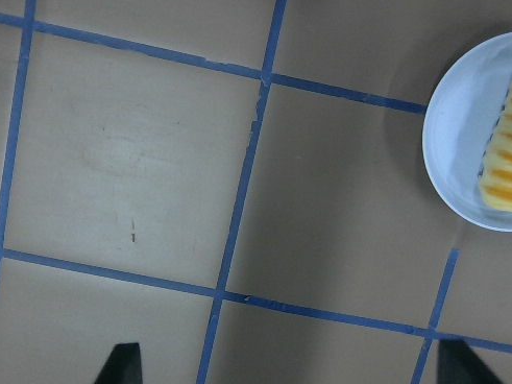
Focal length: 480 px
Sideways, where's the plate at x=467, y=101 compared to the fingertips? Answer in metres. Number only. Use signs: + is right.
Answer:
+0.209
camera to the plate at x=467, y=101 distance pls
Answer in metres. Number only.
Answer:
0.497
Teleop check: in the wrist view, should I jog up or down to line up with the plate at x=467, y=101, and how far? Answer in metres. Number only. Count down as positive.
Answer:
-0.096
